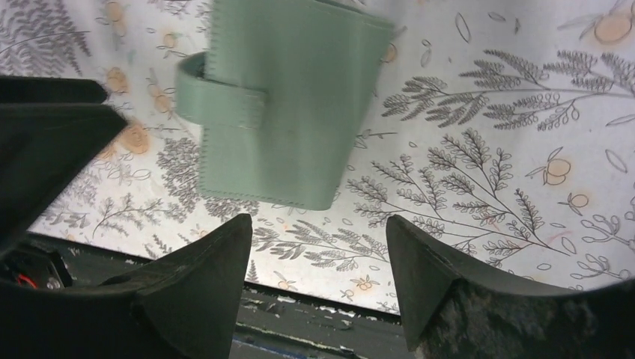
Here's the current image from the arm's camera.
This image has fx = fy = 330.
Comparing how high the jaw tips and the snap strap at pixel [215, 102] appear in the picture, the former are lower.
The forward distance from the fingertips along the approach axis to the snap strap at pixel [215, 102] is 4cm.
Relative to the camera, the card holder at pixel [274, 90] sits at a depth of 15cm.
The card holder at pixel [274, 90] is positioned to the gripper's left.
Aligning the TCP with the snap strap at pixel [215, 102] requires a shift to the left.
